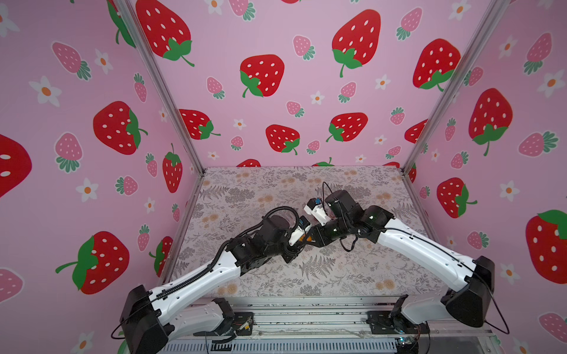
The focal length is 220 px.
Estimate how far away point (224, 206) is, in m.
1.077
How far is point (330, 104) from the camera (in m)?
0.979
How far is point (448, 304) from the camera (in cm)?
45.1
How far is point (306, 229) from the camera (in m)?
0.659
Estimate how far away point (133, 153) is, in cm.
75.0
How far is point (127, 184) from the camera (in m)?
0.723
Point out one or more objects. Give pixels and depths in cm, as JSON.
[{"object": "aluminium base rail frame", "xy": [337, 326], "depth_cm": 75.5}]
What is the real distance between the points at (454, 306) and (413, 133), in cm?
88.3
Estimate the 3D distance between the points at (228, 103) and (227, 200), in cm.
46.5
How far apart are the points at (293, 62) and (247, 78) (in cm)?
19.6
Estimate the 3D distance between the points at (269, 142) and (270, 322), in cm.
81.8
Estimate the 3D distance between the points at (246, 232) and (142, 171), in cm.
53.0
